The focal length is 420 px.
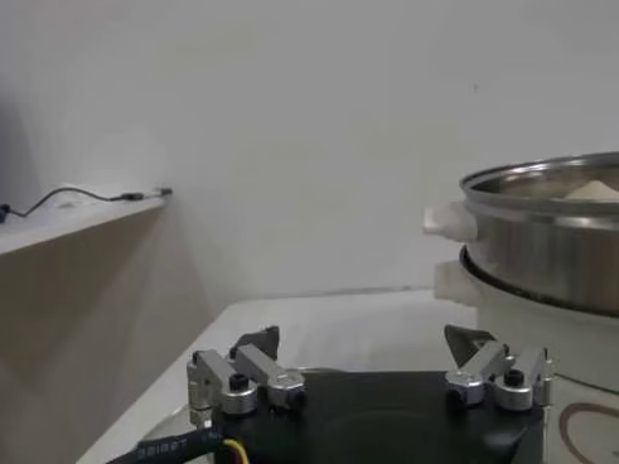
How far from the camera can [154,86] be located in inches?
28.84

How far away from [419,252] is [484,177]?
314 millimetres

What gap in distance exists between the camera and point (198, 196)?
765 mm

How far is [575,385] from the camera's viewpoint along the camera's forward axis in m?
0.266

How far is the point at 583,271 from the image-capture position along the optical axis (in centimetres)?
24.5

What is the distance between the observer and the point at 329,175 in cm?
70.7

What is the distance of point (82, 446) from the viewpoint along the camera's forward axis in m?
0.978

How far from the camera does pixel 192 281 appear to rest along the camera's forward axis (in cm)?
81.2

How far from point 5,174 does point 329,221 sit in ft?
2.076

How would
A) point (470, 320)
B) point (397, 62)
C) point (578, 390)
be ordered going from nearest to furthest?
point (578, 390) → point (470, 320) → point (397, 62)

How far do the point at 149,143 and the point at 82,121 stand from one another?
131 mm

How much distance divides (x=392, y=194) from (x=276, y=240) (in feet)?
0.727

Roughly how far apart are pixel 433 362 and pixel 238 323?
13.16 inches

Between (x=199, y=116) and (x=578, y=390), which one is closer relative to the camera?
(x=578, y=390)

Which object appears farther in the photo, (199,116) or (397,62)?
(199,116)

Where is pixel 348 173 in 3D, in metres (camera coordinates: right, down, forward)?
(0.067, -0.098, 0.699)

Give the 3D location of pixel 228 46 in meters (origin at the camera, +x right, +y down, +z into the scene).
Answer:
(-0.130, -0.302, 0.690)

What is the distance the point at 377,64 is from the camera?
0.648 metres

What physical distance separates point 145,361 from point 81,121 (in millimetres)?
483

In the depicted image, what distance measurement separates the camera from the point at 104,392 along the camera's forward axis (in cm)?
92.4

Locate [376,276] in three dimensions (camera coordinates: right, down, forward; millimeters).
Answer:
(120, 80, 735)

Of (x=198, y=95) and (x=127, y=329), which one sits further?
(x=127, y=329)

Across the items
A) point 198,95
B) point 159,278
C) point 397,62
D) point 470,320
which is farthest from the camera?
point 159,278
